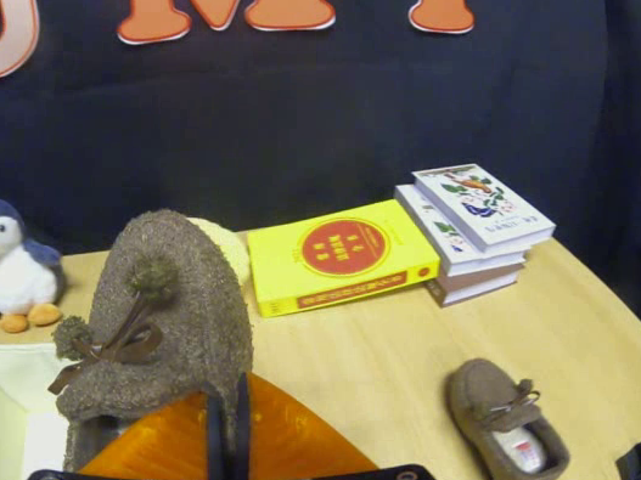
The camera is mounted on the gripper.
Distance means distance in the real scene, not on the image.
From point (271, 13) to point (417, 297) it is 578 millimetres.
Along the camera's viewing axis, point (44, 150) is 623 millimetres out.
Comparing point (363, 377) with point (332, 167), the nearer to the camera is point (363, 377).
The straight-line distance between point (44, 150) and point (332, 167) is 583 millimetres.
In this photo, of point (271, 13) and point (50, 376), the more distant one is point (271, 13).
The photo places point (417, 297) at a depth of 613 millimetres.
